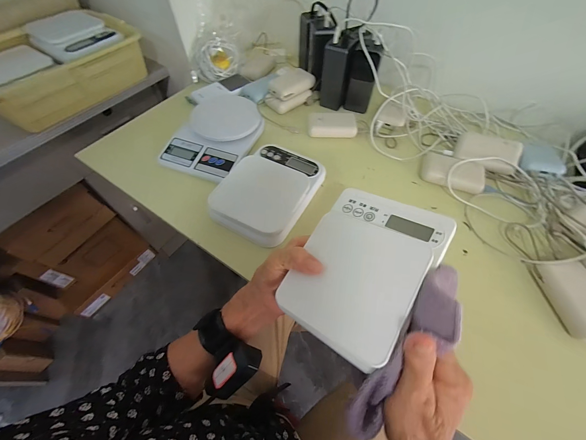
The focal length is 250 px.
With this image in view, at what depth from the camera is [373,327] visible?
0.224 metres

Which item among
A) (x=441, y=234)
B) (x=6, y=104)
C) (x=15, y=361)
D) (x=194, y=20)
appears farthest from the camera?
(x=15, y=361)

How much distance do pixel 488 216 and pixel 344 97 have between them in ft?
1.224

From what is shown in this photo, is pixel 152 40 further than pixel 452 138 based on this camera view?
Yes

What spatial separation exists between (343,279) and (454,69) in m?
0.652

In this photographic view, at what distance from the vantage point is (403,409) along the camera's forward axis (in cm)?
19.4

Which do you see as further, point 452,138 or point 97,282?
point 97,282

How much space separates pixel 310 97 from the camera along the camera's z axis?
1.939ft

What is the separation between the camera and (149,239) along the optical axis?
1109 mm

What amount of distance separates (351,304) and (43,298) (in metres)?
1.225

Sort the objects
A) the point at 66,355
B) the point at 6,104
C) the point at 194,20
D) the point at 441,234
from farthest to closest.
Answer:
1. the point at 66,355
2. the point at 194,20
3. the point at 6,104
4. the point at 441,234

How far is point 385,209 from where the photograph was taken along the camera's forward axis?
0.296 metres

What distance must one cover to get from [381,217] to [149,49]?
768 millimetres

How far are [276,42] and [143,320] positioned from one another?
118.6cm

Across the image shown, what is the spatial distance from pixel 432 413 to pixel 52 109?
86.0 centimetres

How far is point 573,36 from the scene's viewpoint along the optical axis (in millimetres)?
489

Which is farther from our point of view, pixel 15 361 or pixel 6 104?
pixel 15 361

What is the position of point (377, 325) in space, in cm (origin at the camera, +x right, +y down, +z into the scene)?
(7.6, 9.4, 22.3)

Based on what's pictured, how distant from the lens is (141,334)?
3.443 feet

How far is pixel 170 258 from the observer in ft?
3.979

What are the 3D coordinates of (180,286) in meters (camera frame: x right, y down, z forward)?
(-0.522, 0.308, 1.152)

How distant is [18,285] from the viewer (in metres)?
0.882

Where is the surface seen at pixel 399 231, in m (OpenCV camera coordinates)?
(0.118, 0.013, 0.274)
